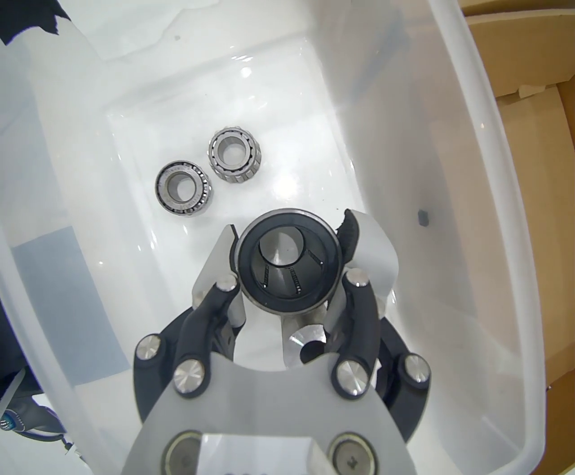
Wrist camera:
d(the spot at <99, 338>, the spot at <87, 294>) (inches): 1.5
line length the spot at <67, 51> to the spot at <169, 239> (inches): 6.9
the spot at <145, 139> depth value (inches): 6.3
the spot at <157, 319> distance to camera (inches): 6.6
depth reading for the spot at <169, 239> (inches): 6.5
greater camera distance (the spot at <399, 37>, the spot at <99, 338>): spot at <99, 338>
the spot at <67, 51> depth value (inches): 6.0
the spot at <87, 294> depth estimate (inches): 6.5
